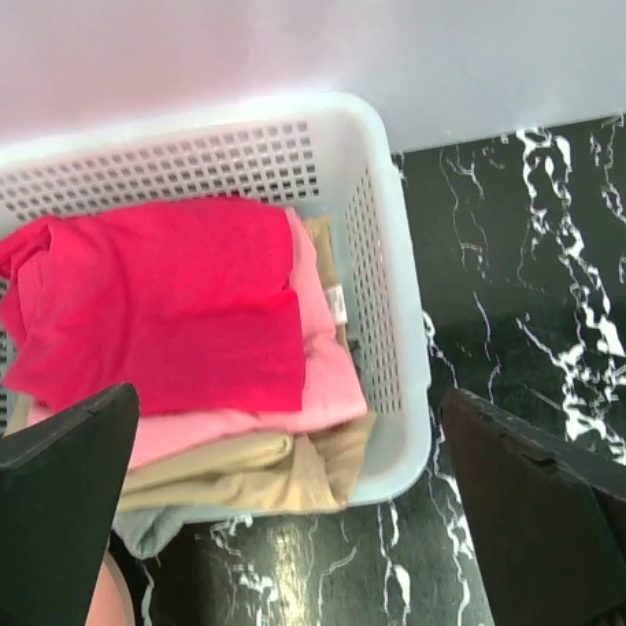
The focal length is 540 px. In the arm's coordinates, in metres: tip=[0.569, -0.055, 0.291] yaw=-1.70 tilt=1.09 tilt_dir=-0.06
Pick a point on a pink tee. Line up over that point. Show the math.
Pink tee: pixel (322, 391)
Where the gripper would land: (332, 431)
Offset right in the image: about -0.006 m
Offset up in the image: about 0.025 m
Image right, in the arm's axes = (cos(yaw), sin(yaw)) = (cos(-1.70), sin(-1.70)) = (-0.129, -0.992)
Image up, in the arm's axes = (-sin(yaw), cos(yaw)) = (0.992, -0.129)
Move = offset right * image right + offset up * image up = -0.006 * (-0.129, -0.992) + 0.025 * (0.992, -0.129) = (0.026, 0.003) m
Target = tip + move = (0.569, -0.055) + (0.026, 0.003) = (0.595, -0.052) m
Length of the move = sqrt(0.026^2 + 0.003^2) = 0.026 m
Lined up already (within 0.02 m)? 0.026 >= 0.02, so no
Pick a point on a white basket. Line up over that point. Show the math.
White basket: pixel (393, 315)
Where the gripper would land: (332, 431)
Offset right in the image: about 0.038 m
Offset up in the image: about 0.070 m
Image right, in the arm's axes = (cos(yaw), sin(yaw)) = (cos(-1.70), sin(-1.70)) = (-0.129, -0.992)
Image up, in the arm's axes = (-sin(yaw), cos(yaw)) = (0.992, -0.129)
Move = offset right * image right + offset up * image up = 0.038 * (-0.129, -0.992) + 0.070 * (0.992, -0.129) = (0.065, -0.047) m
Target = tip + move = (0.569, -0.055) + (0.065, -0.047) = (0.634, -0.102) m
Length of the move = sqrt(0.065^2 + (-0.047)^2) = 0.080 m
Lined up already (within 0.02 m)? 0.080 >= 0.02, so no
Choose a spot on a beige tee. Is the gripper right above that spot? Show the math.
Beige tee: pixel (240, 480)
Where the gripper would land: (332, 431)
Offset right in the image: about -0.051 m
Offset up in the image: about -0.029 m
Image right, in the arm's axes = (cos(yaw), sin(yaw)) = (cos(-1.70), sin(-1.70)) = (-0.129, -0.992)
Image up, in the arm's axes = (-sin(yaw), cos(yaw)) = (0.992, -0.129)
Move = offset right * image right + offset up * image up = -0.051 * (-0.129, -0.992) + (-0.029) * (0.992, -0.129) = (-0.022, 0.054) m
Target = tip + move = (0.569, -0.055) + (-0.022, 0.054) = (0.547, -0.001) m
Length of the move = sqrt((-0.022)^2 + 0.054^2) = 0.058 m
Lined up (within 0.02 m)? 0.058 >= 0.02, so no
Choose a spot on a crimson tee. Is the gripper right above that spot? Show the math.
Crimson tee: pixel (163, 302)
Where the gripper would land: (332, 431)
Offset right in the image: about -0.121 m
Offset up in the image: about 0.091 m
Image right, in the arm's axes = (cos(yaw), sin(yaw)) = (cos(-1.70), sin(-1.70)) = (-0.129, -0.992)
Image up, in the arm's axes = (-sin(yaw), cos(yaw)) = (0.992, -0.129)
Move = offset right * image right + offset up * image up = -0.121 * (-0.129, -0.992) + 0.091 * (0.992, -0.129) = (0.106, 0.108) m
Target = tip + move = (0.569, -0.055) + (0.106, 0.108) = (0.675, 0.053) m
Length of the move = sqrt(0.106^2 + 0.108^2) = 0.151 m
Lined up (within 0.02 m)? 0.151 >= 0.02, so no
